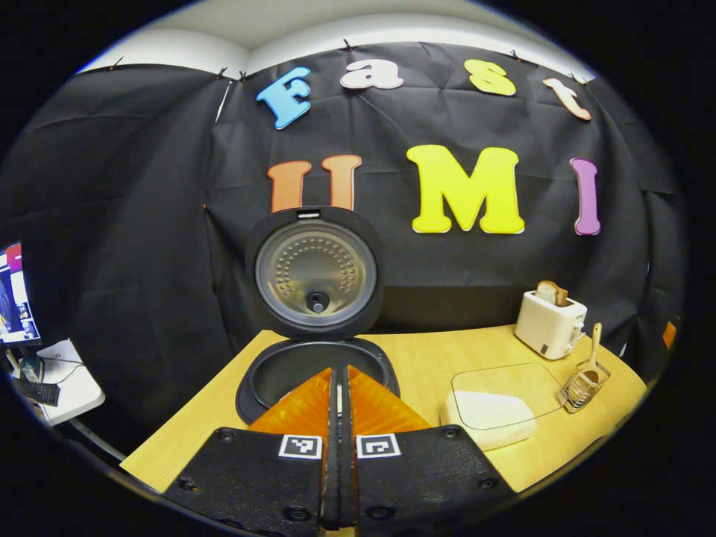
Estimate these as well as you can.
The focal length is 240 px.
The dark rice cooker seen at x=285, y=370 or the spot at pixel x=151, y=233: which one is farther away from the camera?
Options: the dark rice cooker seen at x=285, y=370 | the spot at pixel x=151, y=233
the spot at pixel x=151, y=233
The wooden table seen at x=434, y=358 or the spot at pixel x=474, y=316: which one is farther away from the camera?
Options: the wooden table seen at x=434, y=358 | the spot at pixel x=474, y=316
the spot at pixel x=474, y=316
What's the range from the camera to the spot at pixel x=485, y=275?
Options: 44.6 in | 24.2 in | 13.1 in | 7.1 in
24.2 in
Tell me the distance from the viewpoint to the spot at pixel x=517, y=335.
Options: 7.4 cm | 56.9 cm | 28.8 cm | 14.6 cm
56.9 cm
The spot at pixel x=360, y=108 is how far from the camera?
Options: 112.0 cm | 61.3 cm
61.3 cm
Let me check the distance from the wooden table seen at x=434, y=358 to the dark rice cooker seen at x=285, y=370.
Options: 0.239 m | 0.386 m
0.386 m
